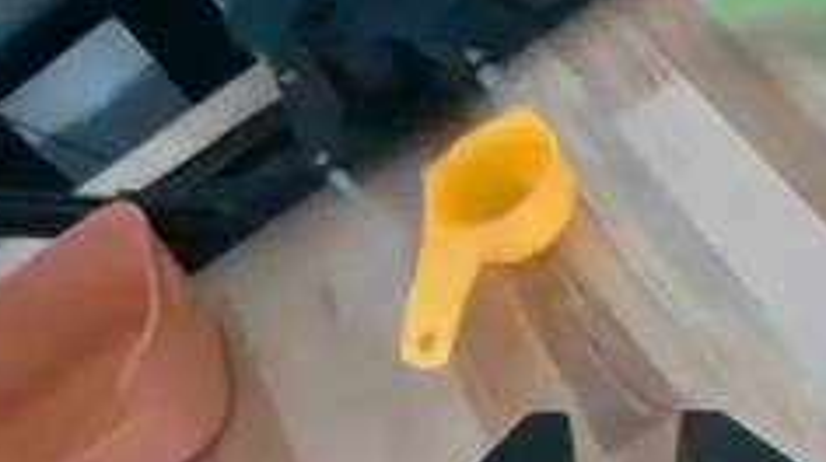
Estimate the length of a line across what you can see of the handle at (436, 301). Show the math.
Physical size: about 6.3 cm
Opposite edges: (415, 367), (455, 243)
Apparent size = sqrt((455 - 415)^2 + (367 - 243)^2) = 130 px
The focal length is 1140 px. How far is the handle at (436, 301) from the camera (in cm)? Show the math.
Distance from the camera = focal length * physical size / apparent size = 1140 * 6.3 / 130 = 55.2 cm
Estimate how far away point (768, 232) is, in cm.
51.1
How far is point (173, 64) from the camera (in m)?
1.048
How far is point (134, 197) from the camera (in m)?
0.689
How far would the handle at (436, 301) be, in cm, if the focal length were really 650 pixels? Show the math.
Distance from the camera = focal length * physical size / apparent size = 650 * 6.3 / 130 = 31.5 cm
